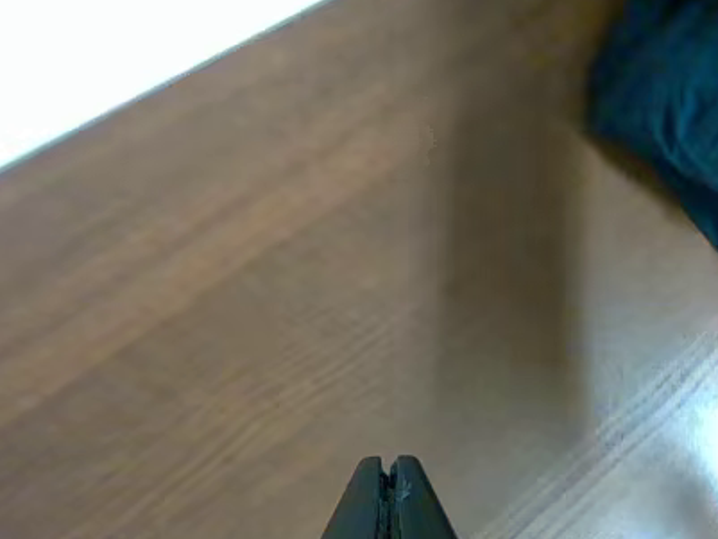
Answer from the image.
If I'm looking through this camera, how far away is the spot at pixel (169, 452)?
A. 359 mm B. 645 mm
A. 359 mm
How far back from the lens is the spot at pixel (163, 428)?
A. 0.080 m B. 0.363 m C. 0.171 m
B. 0.363 m
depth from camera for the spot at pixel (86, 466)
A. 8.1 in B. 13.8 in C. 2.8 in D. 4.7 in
B. 13.8 in
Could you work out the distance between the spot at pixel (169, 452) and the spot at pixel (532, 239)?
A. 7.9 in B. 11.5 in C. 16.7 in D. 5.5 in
B. 11.5 in
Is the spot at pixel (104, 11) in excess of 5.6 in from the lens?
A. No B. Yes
B. Yes
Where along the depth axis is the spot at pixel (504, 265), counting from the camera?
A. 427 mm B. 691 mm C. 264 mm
A. 427 mm
